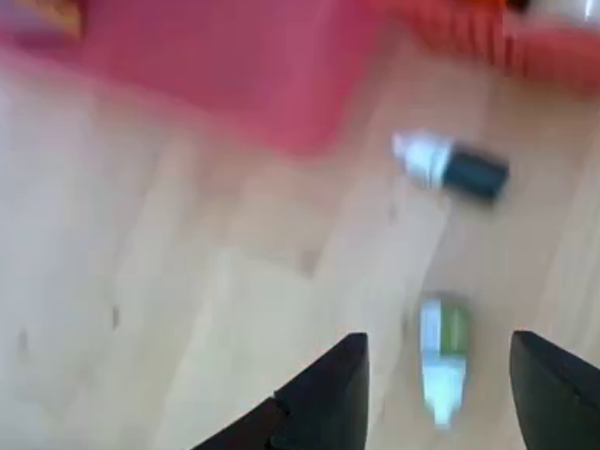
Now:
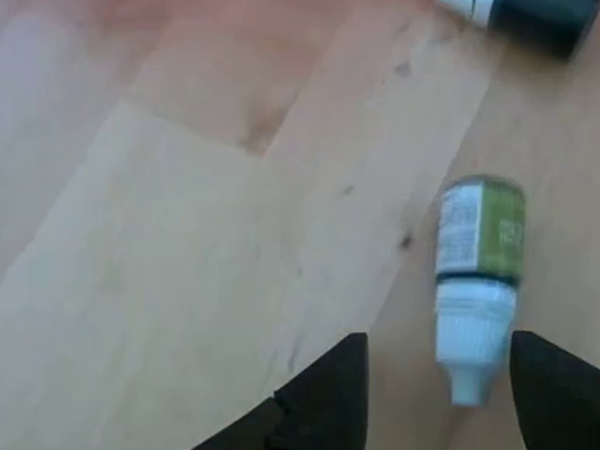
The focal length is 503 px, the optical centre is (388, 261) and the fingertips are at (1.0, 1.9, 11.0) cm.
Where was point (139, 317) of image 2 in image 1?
[254, 385]
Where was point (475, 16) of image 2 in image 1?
[432, 184]
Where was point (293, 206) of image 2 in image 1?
[333, 309]
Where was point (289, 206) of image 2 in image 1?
[332, 310]
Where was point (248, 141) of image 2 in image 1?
[301, 269]
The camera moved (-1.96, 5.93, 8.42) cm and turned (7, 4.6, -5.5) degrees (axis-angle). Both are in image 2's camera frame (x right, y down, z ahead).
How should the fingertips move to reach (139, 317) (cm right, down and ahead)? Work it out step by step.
Same point in image 1: (254, 385)
Lens distortion: small
Without the rotation = (254, 385) rotated by (-7, -4.6, 5.5) degrees = (188, 440)
Parallax in y = 440 - 317 = 123 px
Pixels from centre = 440 - 261 = 179 px
Depth = (focal length * move down - pixels from centre * move ahead) / parallax = (503 * 5.93 - 179 * 8.42) / 123 = (2982.79 - 1507.18) / 123 = 1475.61 / 123 = 12.0 cm
Right of the camera = (x - centre x) * depth / focal length = (139 - 388) * 12.0 / 503 = -5.9 cm
Down from the camera = (y - centre y) * depth / focal length = (317 - 261) * 12.0 / 503 = 1.3 cm
Offset = (right, down, depth) - fingertips = (-5.9, 1.3, 12.0) - (1.0, 1.9, 11.0) = (-6.9, -0.6, 1.0) cm
Would closing now pinch that exact spot? no
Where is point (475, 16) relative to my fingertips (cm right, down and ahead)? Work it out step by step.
Same point in image 1: (432, 184)
Lens distortion: small
Without the rotation = (432, 184) rotated by (-7, -4.6, 5.5) degrees = (395, 249)
Parallax in y = 249 - 16 = 233 px
Pixels from centre = 249 - 261 = -12 px
Depth = (focal length * move down - pixels from centre * move ahead) / parallax = (503 * 5.93 - (-12) * 8.42) / 233 = (2982.79 - (-101.04)) / 233 = 3083.83 / 233 = 13.2 cm
Right of the camera = (x - centre x) * depth / focal length = (475 - 388) * 13.2 / 503 = 2.3 cm
Down from the camera = (y - centre y) * depth / focal length = (16 - 261) * 13.2 / 503 = -6.4 cm
Offset = (right, down, depth) - fingertips = (2.3, -6.4, 13.2) - (1.0, 1.9, 11.0) = (1.3, -8.3, 2.2) cm
Would closing now pinch that exact spot? no
